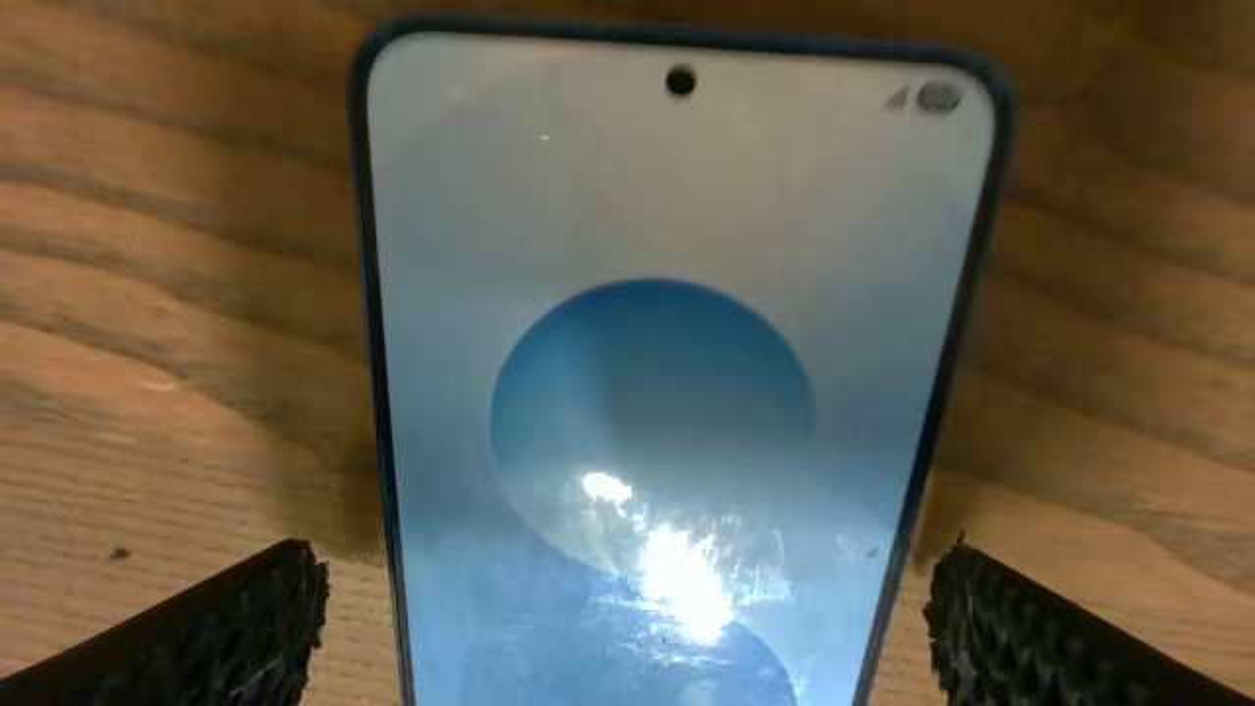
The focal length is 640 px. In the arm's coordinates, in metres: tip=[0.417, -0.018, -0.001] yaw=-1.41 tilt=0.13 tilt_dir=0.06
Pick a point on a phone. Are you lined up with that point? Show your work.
Phone: pixel (677, 208)
Spot straight below the gripper: (626, 578)
Gap right in the image: about 0.006 m
Gap up in the image: about 0.055 m
Image right, in the arm's axes = (cos(yaw), sin(yaw)) = (cos(-1.41), sin(-1.41)) = (0.160, -0.987)
Image up, in the arm's axes = (-sin(yaw), cos(yaw)) = (0.987, 0.160)
Move = gap right * image right + gap up * image up = 0.006 * (0.160, -0.987) + 0.055 * (0.987, 0.160) = (0.055, 0.003) m
Goal = tip + move = (0.417, -0.018) + (0.055, 0.003) = (0.472, -0.015) m
Length of the move = sqrt(0.055^2 + 0.003^2) = 0.055 m
Lined up (within 0.02 m)? 0.055 >= 0.02, so no
